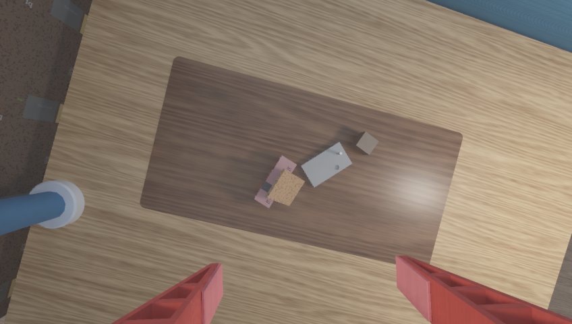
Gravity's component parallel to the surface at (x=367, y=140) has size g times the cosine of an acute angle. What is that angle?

90°.

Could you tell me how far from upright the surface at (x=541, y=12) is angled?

0°.

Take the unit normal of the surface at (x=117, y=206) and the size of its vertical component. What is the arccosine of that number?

0°.

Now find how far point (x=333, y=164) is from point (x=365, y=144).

2.9 inches.

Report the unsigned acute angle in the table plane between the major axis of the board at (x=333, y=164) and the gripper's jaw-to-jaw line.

30°.

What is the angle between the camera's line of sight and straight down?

4°.

